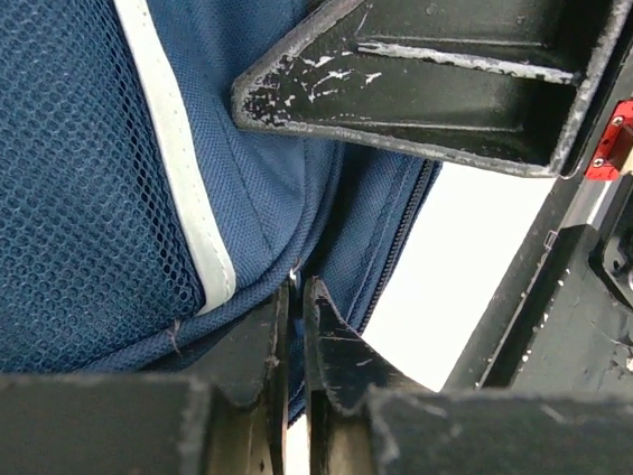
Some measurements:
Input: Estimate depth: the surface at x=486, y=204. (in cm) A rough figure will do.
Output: That's 28 cm.
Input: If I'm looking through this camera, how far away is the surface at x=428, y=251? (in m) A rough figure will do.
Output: Maybe 0.25 m.
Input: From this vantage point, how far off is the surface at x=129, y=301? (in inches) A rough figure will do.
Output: Approximately 4 in.
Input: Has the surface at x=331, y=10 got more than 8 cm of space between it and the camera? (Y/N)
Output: Y
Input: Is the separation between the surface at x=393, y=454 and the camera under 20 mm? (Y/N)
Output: N
